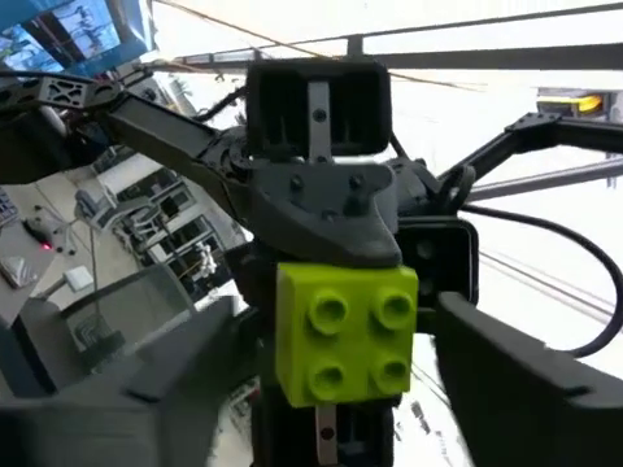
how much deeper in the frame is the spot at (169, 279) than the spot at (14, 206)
912 mm
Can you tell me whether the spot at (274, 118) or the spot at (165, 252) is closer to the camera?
The spot at (274, 118)
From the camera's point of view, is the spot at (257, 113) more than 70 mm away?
Yep
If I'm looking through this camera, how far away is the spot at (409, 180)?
274 mm
